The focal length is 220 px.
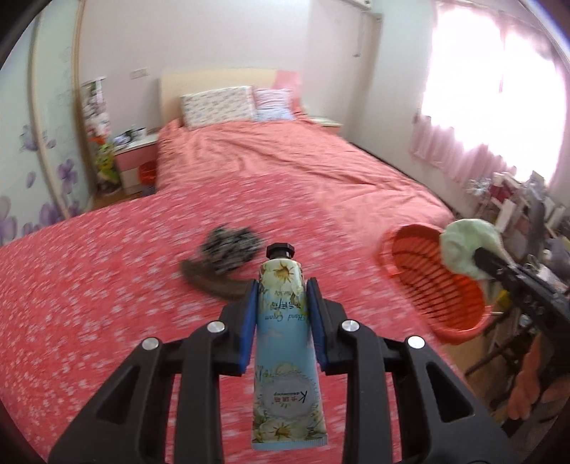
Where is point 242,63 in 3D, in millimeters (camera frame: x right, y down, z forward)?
(-401, -1670, 1662)

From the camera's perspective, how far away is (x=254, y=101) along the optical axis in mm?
1821

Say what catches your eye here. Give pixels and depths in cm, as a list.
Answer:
- hand cream tube (283, 342): 9.1 cm

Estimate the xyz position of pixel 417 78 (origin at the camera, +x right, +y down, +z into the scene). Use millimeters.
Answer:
(1565, -1808, 1717)

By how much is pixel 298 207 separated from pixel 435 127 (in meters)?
2.387

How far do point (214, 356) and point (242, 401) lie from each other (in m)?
0.146

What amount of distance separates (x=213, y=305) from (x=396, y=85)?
300.5 centimetres

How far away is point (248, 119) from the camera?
1798mm

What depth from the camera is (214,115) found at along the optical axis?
1.645m

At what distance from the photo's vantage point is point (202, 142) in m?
1.370

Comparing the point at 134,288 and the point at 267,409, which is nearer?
the point at 267,409

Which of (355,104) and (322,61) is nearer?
(322,61)

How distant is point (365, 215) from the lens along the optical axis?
831mm

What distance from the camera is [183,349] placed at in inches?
2.65

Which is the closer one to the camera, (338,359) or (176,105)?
(338,359)

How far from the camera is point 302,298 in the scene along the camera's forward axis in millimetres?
107

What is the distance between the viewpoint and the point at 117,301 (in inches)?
8.32

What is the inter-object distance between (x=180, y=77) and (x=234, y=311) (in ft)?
7.112
